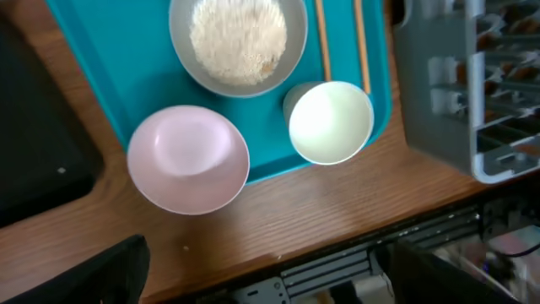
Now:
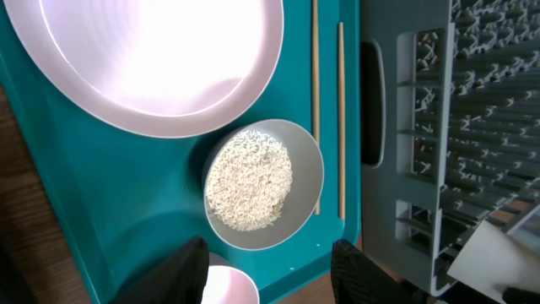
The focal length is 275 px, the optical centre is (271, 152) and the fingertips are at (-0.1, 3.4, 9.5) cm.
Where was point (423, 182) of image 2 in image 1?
[452, 19]
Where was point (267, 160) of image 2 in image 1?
[254, 13]
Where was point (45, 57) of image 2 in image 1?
out of view
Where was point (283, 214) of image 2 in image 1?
[275, 71]
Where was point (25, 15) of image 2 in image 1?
out of view
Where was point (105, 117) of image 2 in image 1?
out of view
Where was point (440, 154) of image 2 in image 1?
out of view
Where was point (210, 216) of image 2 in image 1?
[195, 70]
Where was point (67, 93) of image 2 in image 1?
out of view
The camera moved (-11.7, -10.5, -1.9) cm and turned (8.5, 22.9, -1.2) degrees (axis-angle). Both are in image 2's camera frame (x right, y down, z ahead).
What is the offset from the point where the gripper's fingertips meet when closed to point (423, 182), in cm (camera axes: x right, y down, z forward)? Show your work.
Match in image 1: (452, 19)
Lens distortion: small
Without the rotation = (452, 19) rotated by (-8.5, -22.9, 1.2) degrees = (318, 84)
Disparity in x = 318 - 423 = -105 px
Pixels from centre = 318 - 271 = 47 px
Depth = (focal length * move right - pixels from centre * move ahead) / disparity = (275 * (-11.7) - 47 * (-1.9)) / (-105) = (-3217.5 - (-89.3)) / (-105) = -3128.2 / (-105) = 29.8 cm
Right of the camera = (x - centre x) * depth / focal length = (423 - 271) * 29.8 / 275 = 16.5 cm
Down from the camera = (y - centre y) * depth / focal length = (182 - 152) * 29.8 / 275 = 3.3 cm
Offset = (right, down, depth) - fingertips = (16.5, 3.3, 29.8) - (-0.1, 3.4, 9.5) = (16.6, -0.1, 20.3) cm
Would the fingertips close on that exact spot? no
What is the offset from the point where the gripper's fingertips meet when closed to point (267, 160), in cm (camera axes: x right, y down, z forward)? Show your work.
Match in image 1: (254, 13)
Lens distortion: small
Without the rotation = (254, 13) rotated by (-8.5, -22.9, 1.2) degrees = (142, 48)
Disparity in x = 142 - 267 = -125 px
Pixels from centre = 142 - 271 = -129 px
Depth = (focal length * move right - pixels from centre * move ahead) / disparity = (275 * (-11.7) - (-129) * (-1.9)) / (-125) = (-3217.5 - 245.1) / (-125) = -3462.6 / (-125) = 27.7 cm
Right of the camera = (x - centre x) * depth / focal length = (267 - 271) * 27.7 / 275 = -0.4 cm
Down from the camera = (y - centre y) * depth / focal length = (160 - 152) * 27.7 / 275 = 0.8 cm
Offset = (right, down, depth) - fingertips = (-0.4, 0.8, 27.7) - (-0.1, 3.4, 9.5) = (-0.3, -2.6, 18.2) cm
Would the fingertips close on that exact spot? no
